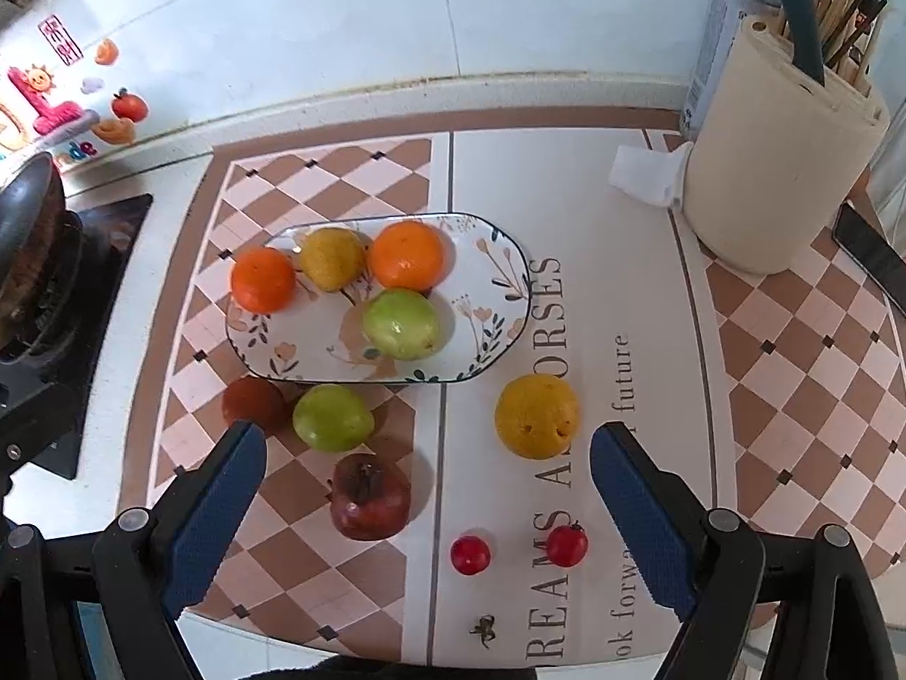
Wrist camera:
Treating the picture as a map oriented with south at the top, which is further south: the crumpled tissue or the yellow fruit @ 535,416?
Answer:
the crumpled tissue
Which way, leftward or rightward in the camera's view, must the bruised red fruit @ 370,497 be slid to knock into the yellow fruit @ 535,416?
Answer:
rightward
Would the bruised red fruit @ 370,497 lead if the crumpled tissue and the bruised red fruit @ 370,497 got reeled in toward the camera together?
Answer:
yes
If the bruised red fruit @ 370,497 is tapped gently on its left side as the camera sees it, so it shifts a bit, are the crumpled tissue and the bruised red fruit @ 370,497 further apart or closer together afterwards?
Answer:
closer together
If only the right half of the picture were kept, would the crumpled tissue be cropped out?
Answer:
no
